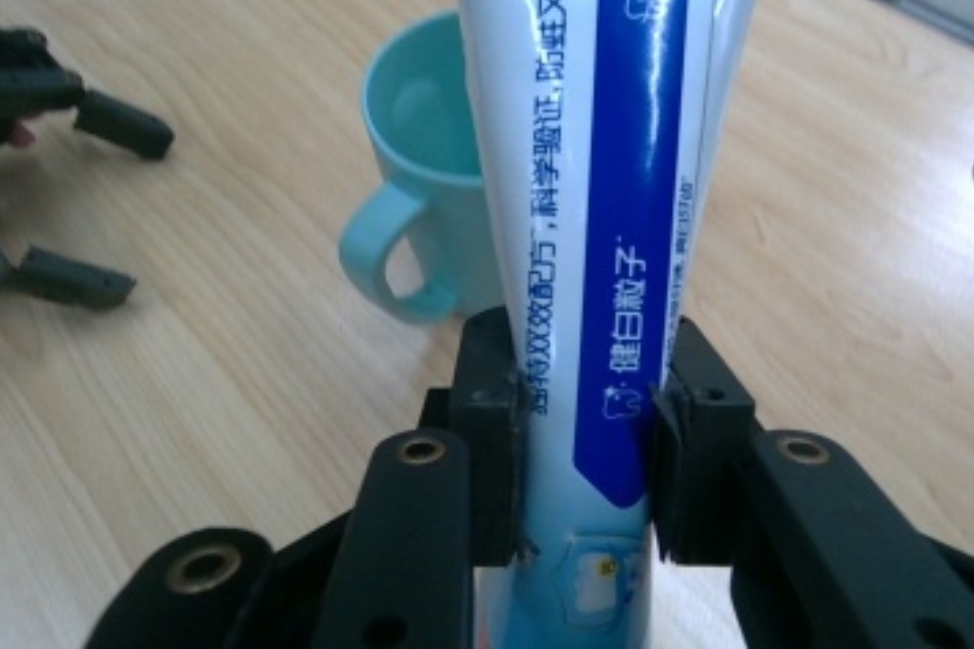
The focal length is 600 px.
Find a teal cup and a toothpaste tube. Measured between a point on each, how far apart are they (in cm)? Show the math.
Teal cup: pixel (428, 209), depth ≈ 18.8 cm
Toothpaste tube: pixel (600, 69), depth ≈ 7.1 cm
Difference across the image ≈ 3.9 cm
Depth difference = 18.8 - 7.1 = 11.7 cm
Total distance = sqrt(difference across the image^2 + depth difference^2) = sqrt(3.9^2 + 11.7^2) = 12.3 cm
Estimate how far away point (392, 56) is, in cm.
20.9
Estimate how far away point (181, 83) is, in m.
0.343
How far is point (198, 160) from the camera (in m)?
0.314
